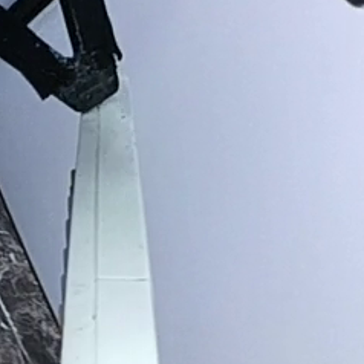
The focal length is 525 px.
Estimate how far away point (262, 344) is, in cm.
52.2
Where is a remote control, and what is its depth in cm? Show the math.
Pixel: (107, 280)
Opposite edges: (65, 294), (152, 294)
Size in the image = 152 − 65 = 87 px
Actual size ≈ 1.4 cm
Distance from the camera = focal length × actual size ÷ size in the image = 525 × 1.4 ÷ 87 = 8.4 cm
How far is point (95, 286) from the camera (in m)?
0.083
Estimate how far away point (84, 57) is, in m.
0.147
